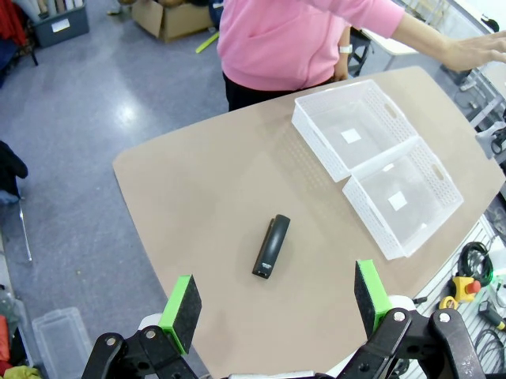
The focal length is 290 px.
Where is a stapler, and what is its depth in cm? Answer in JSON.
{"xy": [271, 246], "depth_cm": 51.0}
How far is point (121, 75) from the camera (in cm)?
185.9
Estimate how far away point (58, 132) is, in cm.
156.1
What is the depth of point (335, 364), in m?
0.470
